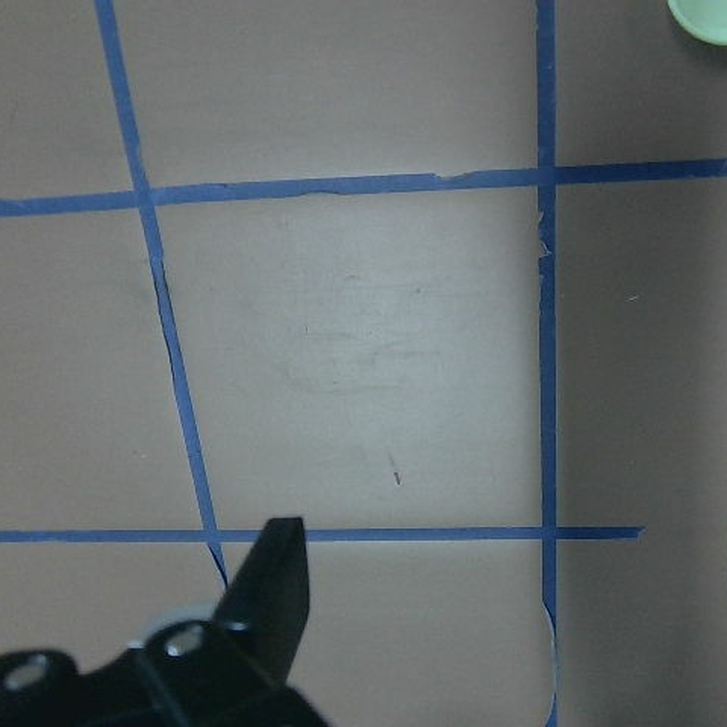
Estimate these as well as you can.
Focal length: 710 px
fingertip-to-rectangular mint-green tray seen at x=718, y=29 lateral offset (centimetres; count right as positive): 11.4
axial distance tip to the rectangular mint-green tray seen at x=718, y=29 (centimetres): 25.2
